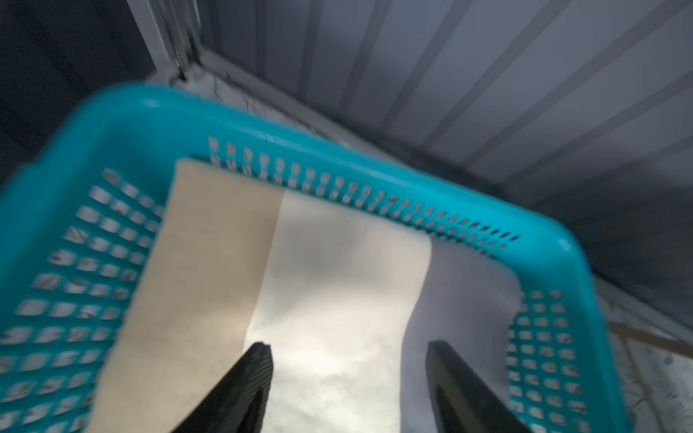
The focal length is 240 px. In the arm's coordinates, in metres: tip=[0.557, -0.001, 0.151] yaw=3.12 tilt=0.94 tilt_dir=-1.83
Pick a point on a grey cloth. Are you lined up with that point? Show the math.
Grey cloth: pixel (467, 304)
Going straight down, the gripper lands at: (314, 345)
Gap right in the picture ≈ 0.111 m
Gap up in the picture ≈ 0.025 m
Picture right, in the arm's axes = (cos(yaw), sin(yaw)) = (cos(3.12), sin(3.12)) = (-1.000, 0.022)
Picture up, in the arm's axes = (-sin(yaw), cos(yaw)) = (-0.022, -1.000)
Move = gap right × picture right + gap up × picture up = 0.111 × (-1.000, 0.022) + 0.025 × (-0.022, -1.000) = (-0.112, -0.023) m
Goal = tip + move = (0.557, -0.001) + (-0.112, -0.023) = (0.445, -0.024) m
Distance to move = √((-0.112)² + (-0.023)²) = 0.114 m
Lined up (within 0.02 m)? 0.114 ≥ 0.02, so no
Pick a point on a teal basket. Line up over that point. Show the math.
Teal basket: pixel (83, 203)
Going straight down, the gripper lands at: (314, 345)
Gap right in the picture ≈ -0.123 m
Gap up in the picture ≈ 0.060 m
Picture right, in the arm's axes = (cos(yaw), sin(yaw)) = (cos(3.12), sin(3.12)) = (-1.000, 0.022)
Picture up, in the arm's axes = (-sin(yaw), cos(yaw)) = (-0.022, -1.000)
Move = gap right × picture right + gap up × picture up = -0.123 × (-1.000, 0.022) + 0.060 × (-0.022, -1.000) = (0.122, -0.063) m
Goal = tip + move = (0.557, -0.001) + (0.122, -0.063) = (0.679, -0.064) m
Distance to move = √(0.122² + (-0.063)²) = 0.137 m
Lined up before the move (within 0.02 m)? 0.137 ≥ 0.02, so no
